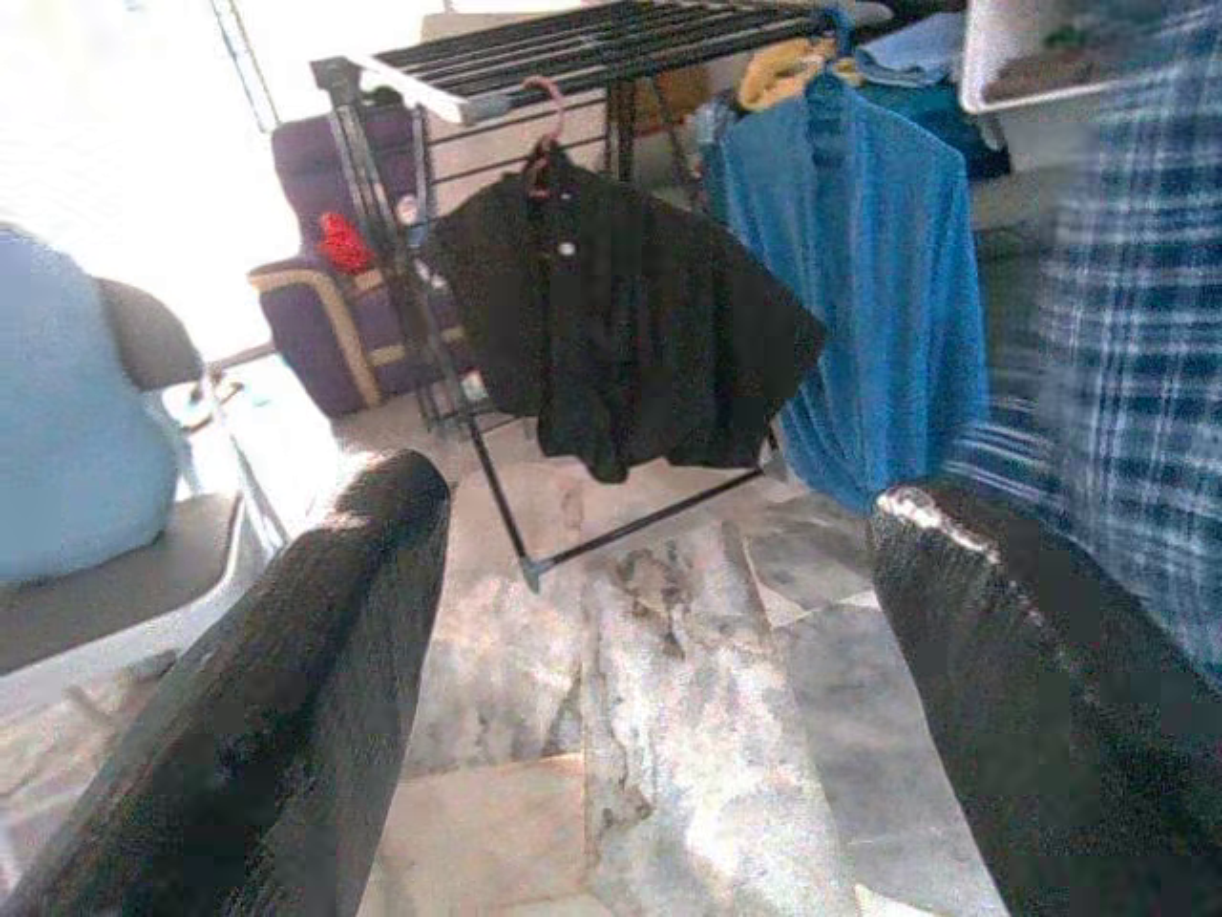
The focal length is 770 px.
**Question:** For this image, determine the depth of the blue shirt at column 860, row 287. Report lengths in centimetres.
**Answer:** 95.1 centimetres

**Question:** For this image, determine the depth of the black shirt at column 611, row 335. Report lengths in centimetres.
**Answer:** 86.6 centimetres

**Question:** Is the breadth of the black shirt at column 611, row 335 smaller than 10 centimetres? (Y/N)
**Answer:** N

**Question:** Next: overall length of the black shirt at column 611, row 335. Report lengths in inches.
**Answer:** 17.4 inches

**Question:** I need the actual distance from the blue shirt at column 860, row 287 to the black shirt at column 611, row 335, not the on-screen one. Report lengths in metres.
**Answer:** 0.325 metres

